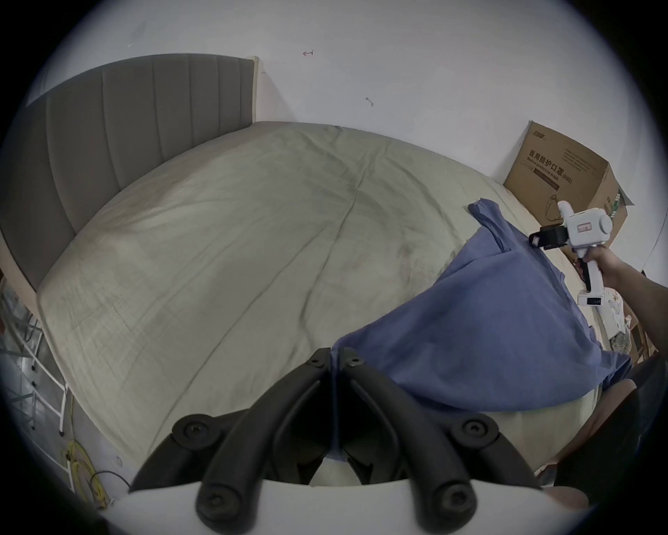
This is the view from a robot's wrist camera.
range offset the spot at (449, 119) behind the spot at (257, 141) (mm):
233
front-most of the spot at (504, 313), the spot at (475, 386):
spot at (475, 386)
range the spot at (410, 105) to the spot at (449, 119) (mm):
223
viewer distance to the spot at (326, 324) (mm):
154
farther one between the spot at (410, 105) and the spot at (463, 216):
spot at (410, 105)
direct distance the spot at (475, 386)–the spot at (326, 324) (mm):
142
